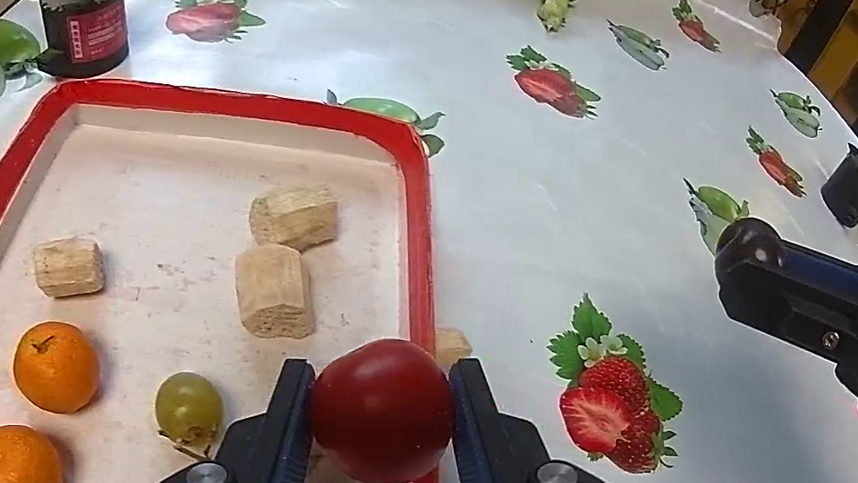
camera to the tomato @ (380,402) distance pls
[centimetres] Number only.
10.3
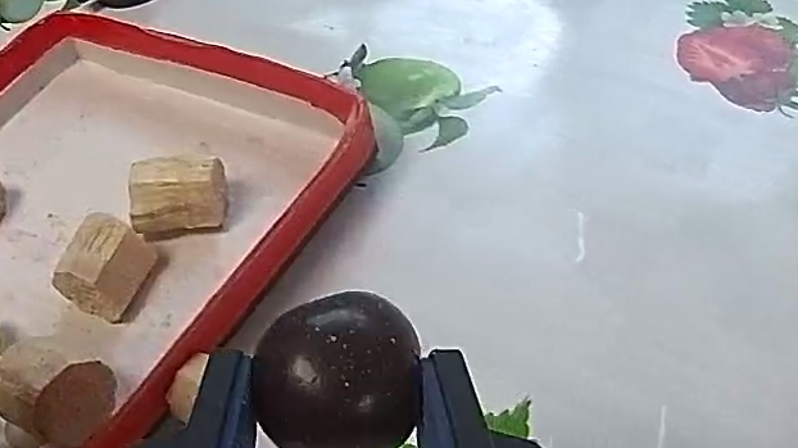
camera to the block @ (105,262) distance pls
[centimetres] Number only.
27.2
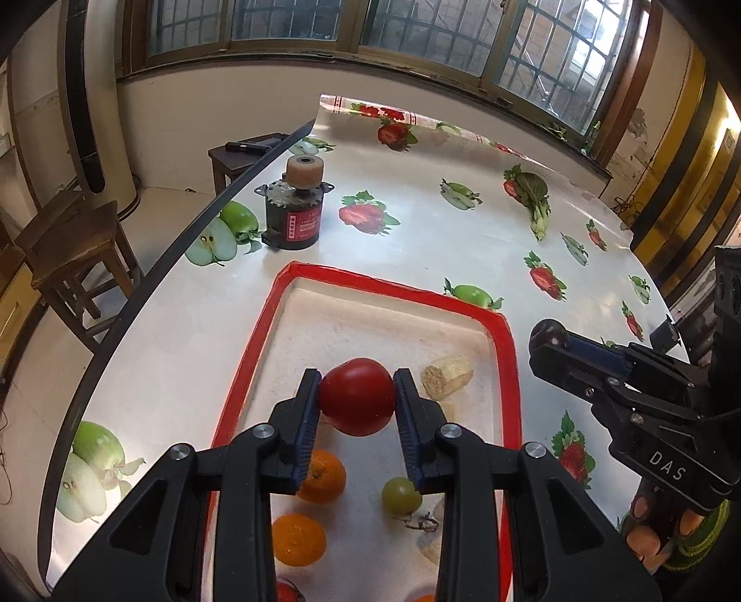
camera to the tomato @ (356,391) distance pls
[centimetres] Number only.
10.3
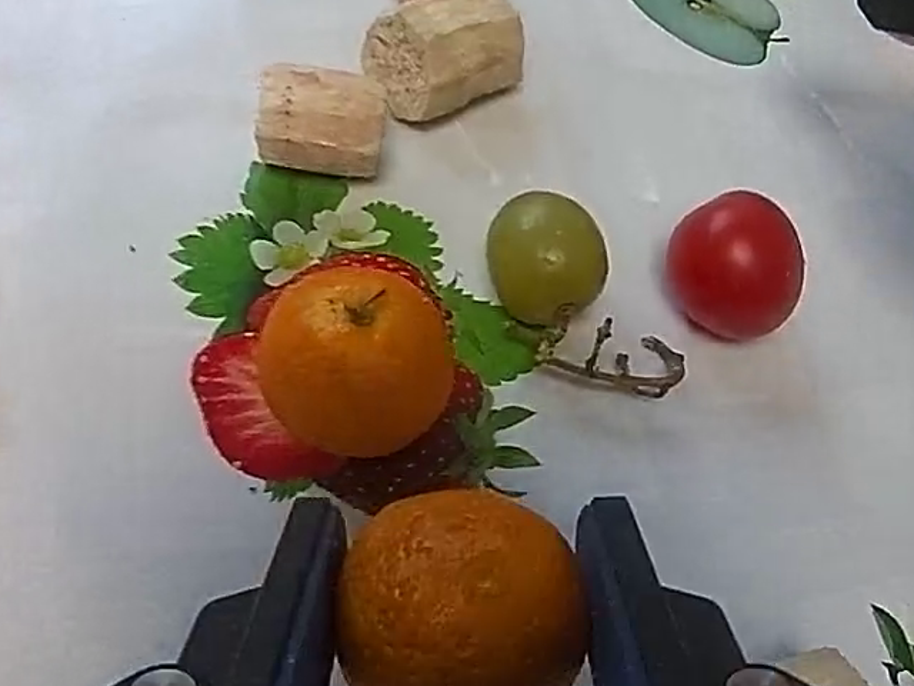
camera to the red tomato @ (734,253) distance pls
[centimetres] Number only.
18.3
